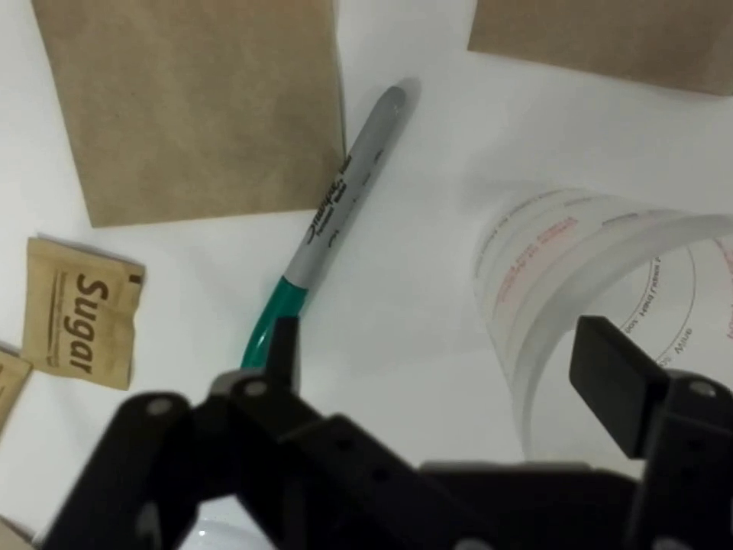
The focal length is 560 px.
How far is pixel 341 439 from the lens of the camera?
9.3cm

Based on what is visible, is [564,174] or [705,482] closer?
[705,482]

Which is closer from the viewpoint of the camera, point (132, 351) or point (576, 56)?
point (576, 56)

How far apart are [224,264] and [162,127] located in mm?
60

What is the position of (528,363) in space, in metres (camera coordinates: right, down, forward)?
(0.040, 0.022, 0.142)

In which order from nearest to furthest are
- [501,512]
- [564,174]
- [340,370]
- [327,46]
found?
[501,512] < [327,46] < [564,174] < [340,370]

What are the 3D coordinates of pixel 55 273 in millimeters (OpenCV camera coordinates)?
(-130, 0, 226)

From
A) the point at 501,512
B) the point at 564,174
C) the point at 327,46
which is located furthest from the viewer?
the point at 564,174

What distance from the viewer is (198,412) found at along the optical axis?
11.4 centimetres

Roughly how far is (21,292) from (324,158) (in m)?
0.142

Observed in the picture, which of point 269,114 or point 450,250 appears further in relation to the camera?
point 450,250

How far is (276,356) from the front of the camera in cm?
13.1

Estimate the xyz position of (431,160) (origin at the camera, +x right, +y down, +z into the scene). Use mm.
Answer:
(25, -45, 223)

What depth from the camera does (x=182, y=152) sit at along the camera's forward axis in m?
0.214

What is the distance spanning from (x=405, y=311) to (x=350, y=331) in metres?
0.026

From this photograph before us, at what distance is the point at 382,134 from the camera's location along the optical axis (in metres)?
0.211

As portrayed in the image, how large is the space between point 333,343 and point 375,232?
0.053 metres

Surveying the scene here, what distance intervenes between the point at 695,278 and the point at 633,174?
1.92 inches

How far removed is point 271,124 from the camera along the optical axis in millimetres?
213

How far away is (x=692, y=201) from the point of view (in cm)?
23.5

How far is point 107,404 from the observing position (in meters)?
0.251

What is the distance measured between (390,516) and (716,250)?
0.539 ft

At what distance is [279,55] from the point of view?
20.5 cm
